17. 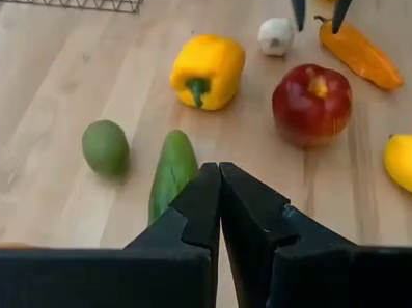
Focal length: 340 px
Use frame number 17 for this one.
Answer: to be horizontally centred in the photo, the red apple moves left.
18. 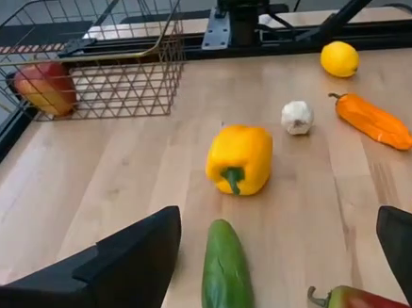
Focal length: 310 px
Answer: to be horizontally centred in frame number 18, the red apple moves right.
